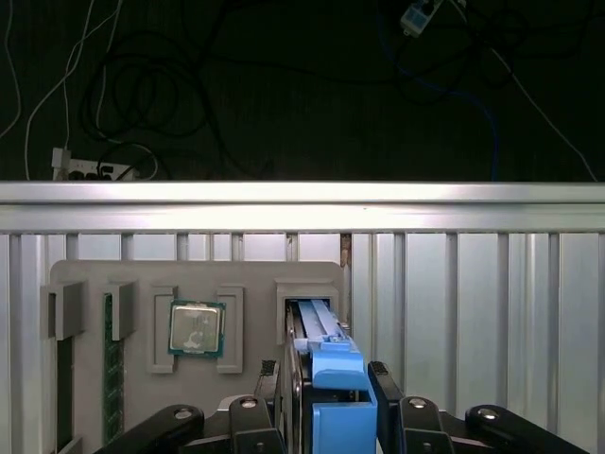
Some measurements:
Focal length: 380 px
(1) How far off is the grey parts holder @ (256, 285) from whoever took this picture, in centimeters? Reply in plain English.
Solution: In camera coordinates, the grey parts holder @ (256, 285) has a depth of 26.4 cm.
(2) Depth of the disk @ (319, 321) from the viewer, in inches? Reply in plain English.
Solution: From where the picture was taken, the disk @ (319, 321) is about 7.1 in away.
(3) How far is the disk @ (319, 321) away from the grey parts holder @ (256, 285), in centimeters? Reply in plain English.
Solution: The grey parts holder @ (256, 285) lies at a distance from the disk @ (319, 321) of about 9.3 cm.
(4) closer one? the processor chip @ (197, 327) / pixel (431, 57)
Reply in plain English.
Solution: Of the processor chip @ (197, 327) and pixel (431, 57), the shallower in depth is the processor chip @ (197, 327).
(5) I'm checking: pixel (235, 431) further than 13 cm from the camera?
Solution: no
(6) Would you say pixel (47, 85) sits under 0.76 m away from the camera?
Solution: no
